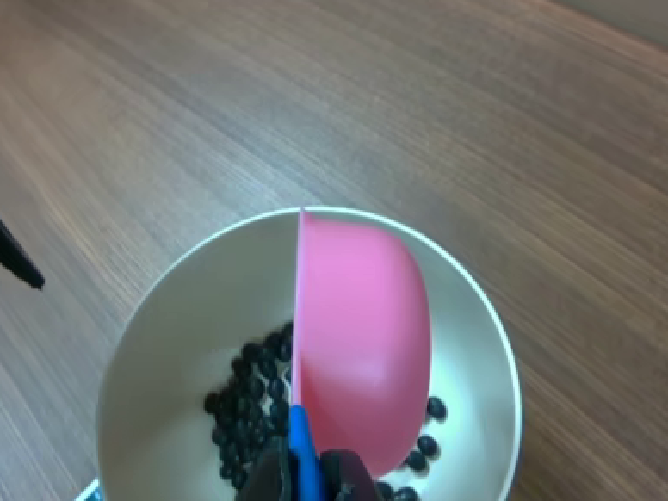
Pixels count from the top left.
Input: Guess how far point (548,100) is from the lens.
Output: about 378 mm
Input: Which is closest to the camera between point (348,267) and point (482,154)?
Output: point (348,267)
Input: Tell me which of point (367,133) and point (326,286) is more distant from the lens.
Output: point (367,133)
